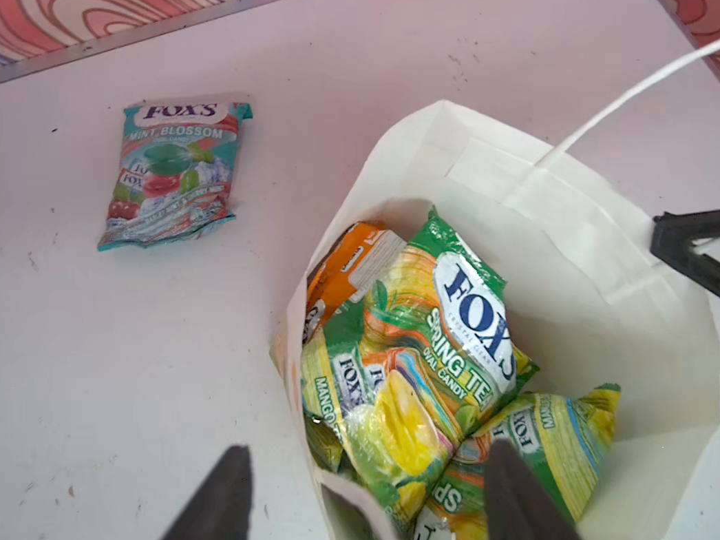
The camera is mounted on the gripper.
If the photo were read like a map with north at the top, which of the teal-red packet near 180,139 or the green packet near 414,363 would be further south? the green packet
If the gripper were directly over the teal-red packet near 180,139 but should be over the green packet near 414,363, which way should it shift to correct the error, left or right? right
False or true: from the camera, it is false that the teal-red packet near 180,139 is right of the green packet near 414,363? true
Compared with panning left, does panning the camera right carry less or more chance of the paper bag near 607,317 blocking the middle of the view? more
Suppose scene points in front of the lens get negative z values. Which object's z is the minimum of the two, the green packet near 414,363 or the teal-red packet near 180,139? the teal-red packet
